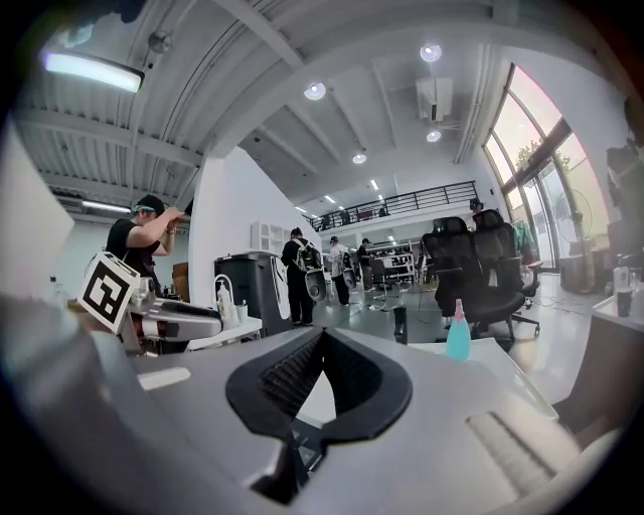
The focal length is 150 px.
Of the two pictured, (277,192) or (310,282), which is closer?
(310,282)

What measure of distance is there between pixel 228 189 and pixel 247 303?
2.286 metres

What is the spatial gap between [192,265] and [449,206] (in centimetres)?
687.5

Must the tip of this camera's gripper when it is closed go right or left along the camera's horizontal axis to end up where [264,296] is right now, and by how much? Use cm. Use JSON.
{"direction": "left", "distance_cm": 61.2}

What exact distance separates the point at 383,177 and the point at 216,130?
6547mm

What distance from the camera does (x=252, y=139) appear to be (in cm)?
452.8

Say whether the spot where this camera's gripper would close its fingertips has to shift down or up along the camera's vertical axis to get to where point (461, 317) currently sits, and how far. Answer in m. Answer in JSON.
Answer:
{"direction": "down", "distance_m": 0.143}

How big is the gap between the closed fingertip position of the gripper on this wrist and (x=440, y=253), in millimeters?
1381

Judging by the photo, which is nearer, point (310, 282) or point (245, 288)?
point (245, 288)

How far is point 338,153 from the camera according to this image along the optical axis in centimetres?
596.4

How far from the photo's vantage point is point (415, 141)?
15.194ft

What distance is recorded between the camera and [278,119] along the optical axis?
4.173 metres

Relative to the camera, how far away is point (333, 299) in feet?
13.534

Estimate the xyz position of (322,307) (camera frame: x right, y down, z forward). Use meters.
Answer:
(-0.054, 1.205, 3.277)

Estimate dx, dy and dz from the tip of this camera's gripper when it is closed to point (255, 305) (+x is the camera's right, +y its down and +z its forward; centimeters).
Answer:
(-67.2, 45.2, 125.1)

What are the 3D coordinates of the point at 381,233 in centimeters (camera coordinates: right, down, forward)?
(243.7, -84.1, 624.1)

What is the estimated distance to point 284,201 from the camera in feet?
12.624

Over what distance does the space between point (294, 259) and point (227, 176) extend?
2114 mm

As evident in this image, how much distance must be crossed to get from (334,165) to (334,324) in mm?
6757

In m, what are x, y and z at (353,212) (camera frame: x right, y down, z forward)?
(1.337, -1.897, 6.855)

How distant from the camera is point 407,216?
5282 millimetres

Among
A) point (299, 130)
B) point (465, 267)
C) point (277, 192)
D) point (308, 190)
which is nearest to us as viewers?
point (465, 267)

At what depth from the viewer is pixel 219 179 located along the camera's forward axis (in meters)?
1.537

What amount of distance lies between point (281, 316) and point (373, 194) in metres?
7.129

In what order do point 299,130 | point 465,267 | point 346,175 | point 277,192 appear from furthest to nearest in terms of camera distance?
point 346,175, point 299,130, point 277,192, point 465,267

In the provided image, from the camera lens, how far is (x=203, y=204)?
1.380 metres

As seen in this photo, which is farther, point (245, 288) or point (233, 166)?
point (233, 166)
